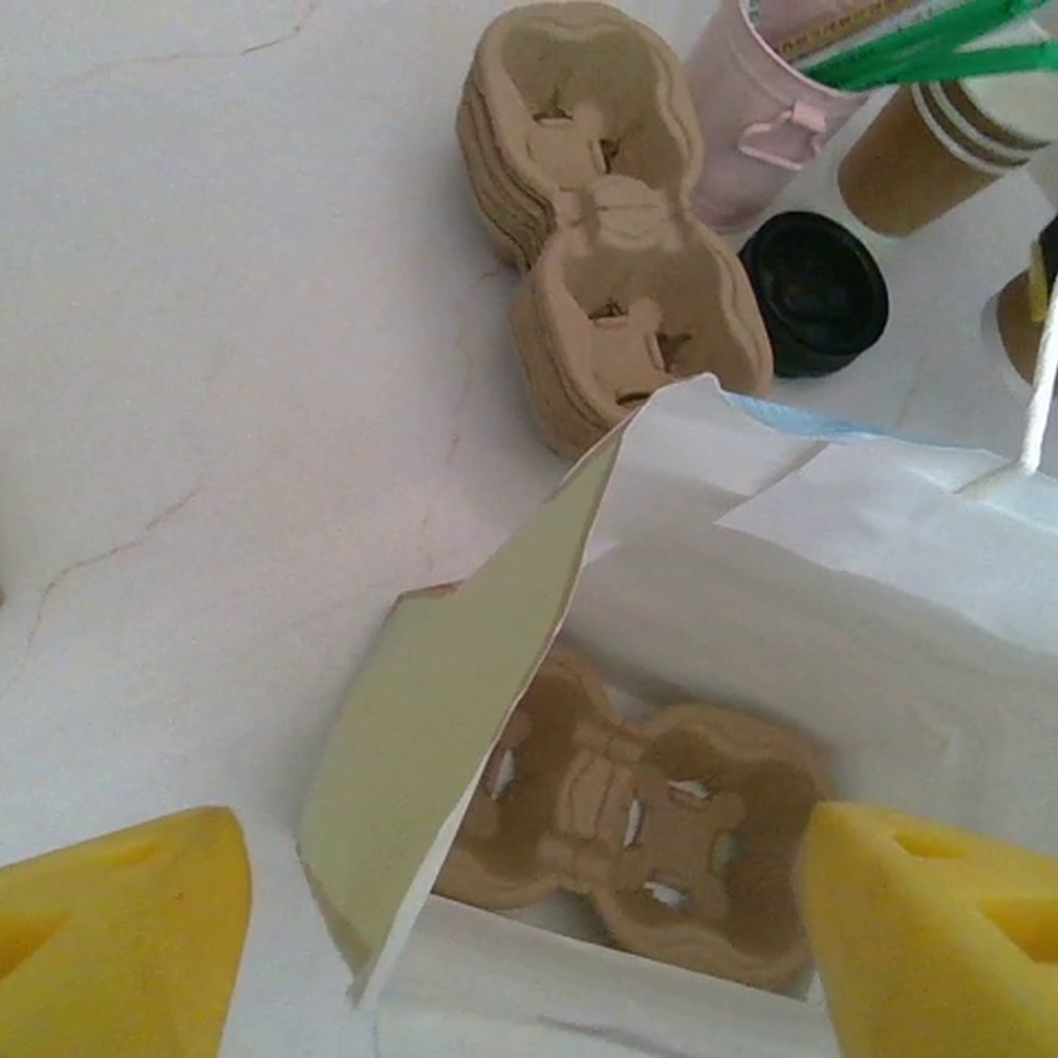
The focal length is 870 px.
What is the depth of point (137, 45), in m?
0.43
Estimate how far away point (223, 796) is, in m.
0.35
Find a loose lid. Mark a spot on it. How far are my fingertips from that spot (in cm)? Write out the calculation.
Where the fingertips would meet: pixel (524, 850), depth ≈ 9.4 cm
Loose lid: pixel (816, 289), depth ≈ 49.3 cm
Ahead = object depth − fingertip depth = 49.3 − 9.4 = 39.9 cm
Right of the fingertips ≈ 17.3 cm
Down from the fingertips ≈ -17.1 cm
Straight-line distance = √(ahead² + right² + down²) = √(39.9² + 17.3² + (-17.1)²) = 46.7 cm
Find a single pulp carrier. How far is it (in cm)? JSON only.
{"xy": [642, 818], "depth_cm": 39.6}
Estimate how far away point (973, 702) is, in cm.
27.8
